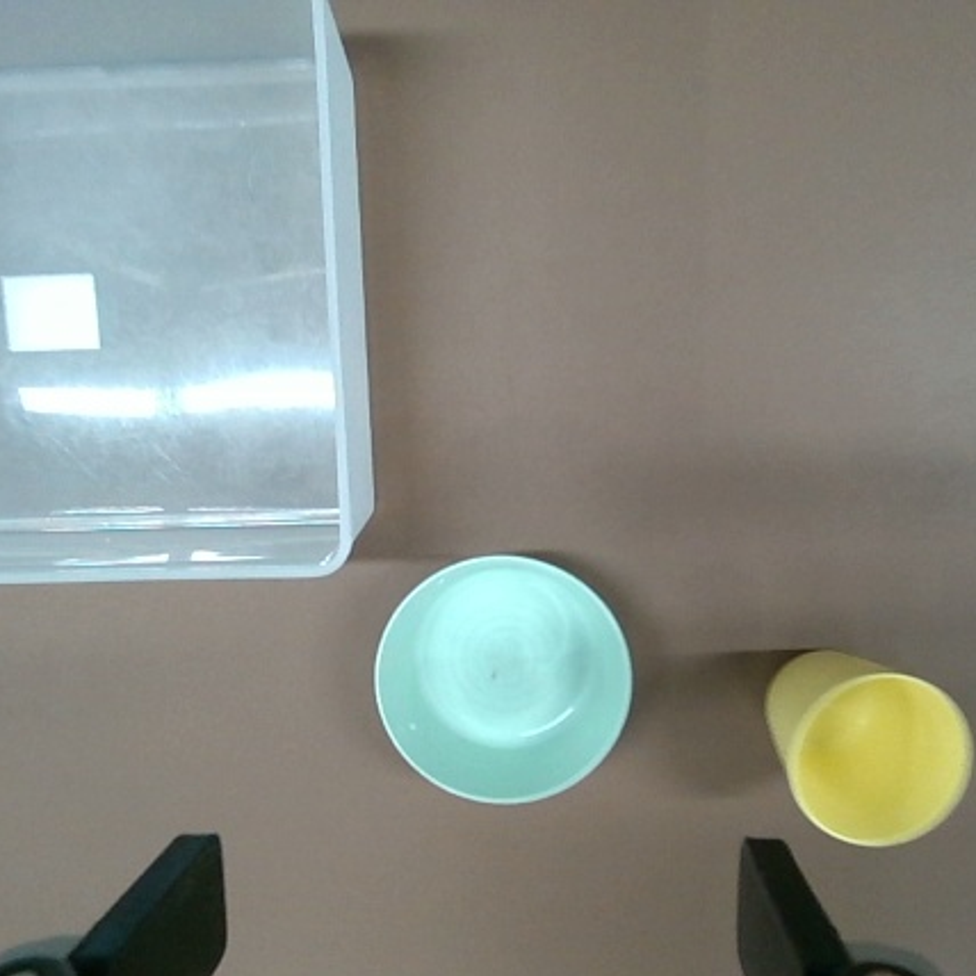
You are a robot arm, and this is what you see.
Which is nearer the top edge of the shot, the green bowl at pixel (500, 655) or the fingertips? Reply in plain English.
The green bowl at pixel (500, 655) is closer to the top edge than the fingertips.

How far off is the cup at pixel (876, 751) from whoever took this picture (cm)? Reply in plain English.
Roughly 44 centimetres.

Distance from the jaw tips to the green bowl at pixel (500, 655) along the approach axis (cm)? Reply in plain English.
29 centimetres along the approach axis.

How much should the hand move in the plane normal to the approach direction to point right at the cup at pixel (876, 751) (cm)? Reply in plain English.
It's 18 centimetres right and 6 centimetres down in the gripper's frame.

